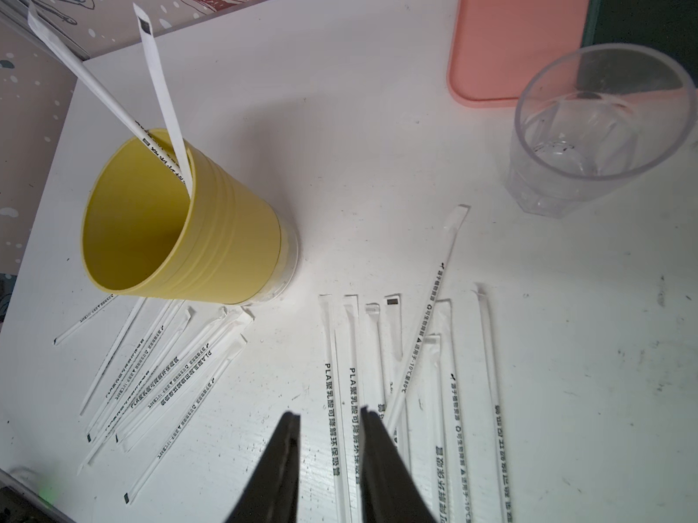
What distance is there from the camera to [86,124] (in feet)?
1.71

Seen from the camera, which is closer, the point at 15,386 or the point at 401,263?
the point at 401,263

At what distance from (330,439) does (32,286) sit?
59.0 centimetres

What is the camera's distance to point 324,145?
1.133ft

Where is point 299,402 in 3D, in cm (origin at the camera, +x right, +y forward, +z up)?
(-5.1, 29.5, -13.3)

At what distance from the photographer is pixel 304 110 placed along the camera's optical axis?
0.36m

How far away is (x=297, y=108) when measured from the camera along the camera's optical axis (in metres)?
0.37

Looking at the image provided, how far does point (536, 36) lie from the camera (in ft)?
0.97

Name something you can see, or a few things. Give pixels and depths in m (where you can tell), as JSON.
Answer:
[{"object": "clear glass", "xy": [598, 132]}, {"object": "pink tray", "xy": [513, 54], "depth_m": 0.298}]

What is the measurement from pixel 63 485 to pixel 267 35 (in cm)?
64.4

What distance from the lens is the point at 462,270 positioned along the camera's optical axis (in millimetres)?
276

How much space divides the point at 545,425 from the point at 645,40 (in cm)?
30.6

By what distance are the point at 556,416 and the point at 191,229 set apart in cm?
29.1

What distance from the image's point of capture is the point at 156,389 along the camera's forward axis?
1.148 feet

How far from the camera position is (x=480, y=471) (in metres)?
0.24

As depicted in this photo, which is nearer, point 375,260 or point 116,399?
point 375,260

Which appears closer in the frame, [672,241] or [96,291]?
[672,241]

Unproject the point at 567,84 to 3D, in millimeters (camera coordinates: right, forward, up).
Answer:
(147, 211, 112)
